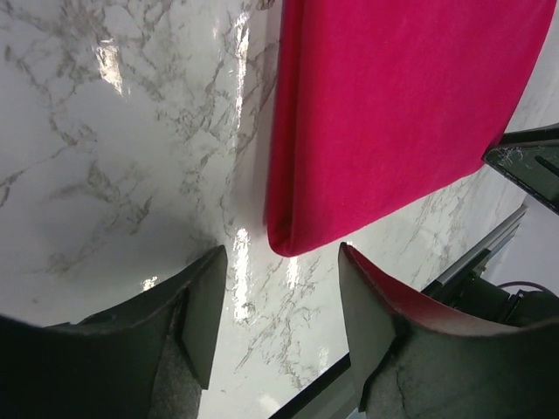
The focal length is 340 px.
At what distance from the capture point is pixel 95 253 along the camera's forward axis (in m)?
0.112

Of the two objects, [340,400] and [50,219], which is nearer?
[50,219]

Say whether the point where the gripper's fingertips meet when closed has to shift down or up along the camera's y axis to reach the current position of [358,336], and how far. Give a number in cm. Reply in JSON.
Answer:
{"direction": "down", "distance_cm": 2.2}

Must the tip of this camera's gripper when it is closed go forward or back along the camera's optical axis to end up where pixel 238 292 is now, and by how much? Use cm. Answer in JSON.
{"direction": "forward", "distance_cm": 2.3}

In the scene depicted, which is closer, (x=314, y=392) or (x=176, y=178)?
(x=176, y=178)

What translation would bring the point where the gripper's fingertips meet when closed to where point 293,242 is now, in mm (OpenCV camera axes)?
(6, -4, 6)

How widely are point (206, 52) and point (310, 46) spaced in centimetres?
3.7

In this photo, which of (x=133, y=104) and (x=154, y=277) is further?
(x=154, y=277)

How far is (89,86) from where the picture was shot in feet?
0.298

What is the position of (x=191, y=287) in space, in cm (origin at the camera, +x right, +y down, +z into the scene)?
(-2.6, 2.2, 9.6)

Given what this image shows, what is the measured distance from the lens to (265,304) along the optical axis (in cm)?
19.5

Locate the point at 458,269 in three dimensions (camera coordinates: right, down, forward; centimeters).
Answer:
(25.1, 8.4, 49.0)

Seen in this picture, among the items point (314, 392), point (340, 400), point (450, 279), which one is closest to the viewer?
point (314, 392)

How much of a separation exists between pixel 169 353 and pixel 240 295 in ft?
0.324

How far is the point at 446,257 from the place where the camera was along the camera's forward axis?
433 mm

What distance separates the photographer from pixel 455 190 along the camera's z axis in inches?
13.31

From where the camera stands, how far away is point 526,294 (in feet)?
1.561

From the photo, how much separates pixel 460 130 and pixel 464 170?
0.161 feet

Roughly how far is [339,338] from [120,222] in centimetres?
23.6

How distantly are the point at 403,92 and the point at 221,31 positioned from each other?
0.098 metres

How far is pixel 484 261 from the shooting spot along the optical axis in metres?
0.566

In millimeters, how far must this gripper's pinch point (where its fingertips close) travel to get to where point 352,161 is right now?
53

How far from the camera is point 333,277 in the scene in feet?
0.779

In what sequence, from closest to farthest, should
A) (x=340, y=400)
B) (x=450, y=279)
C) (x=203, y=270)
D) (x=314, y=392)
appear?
(x=203, y=270), (x=314, y=392), (x=340, y=400), (x=450, y=279)

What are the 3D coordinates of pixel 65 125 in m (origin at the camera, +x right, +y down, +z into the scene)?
(-0.059, -0.023, 0.091)

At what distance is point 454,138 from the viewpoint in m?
0.230

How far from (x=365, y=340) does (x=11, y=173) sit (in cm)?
10.7
